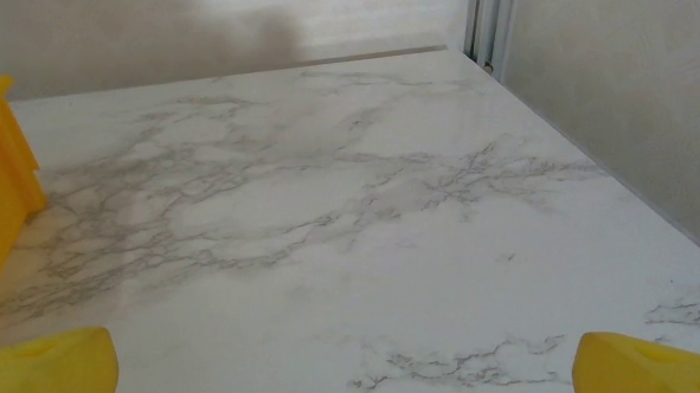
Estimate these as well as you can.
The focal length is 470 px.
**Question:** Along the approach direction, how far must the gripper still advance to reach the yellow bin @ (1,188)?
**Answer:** roughly 15.7cm

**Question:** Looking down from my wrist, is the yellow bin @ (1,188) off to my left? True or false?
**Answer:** true

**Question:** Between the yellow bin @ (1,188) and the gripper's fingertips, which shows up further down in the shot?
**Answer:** the gripper's fingertips

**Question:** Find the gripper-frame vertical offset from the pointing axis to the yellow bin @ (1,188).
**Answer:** down by 4.1cm

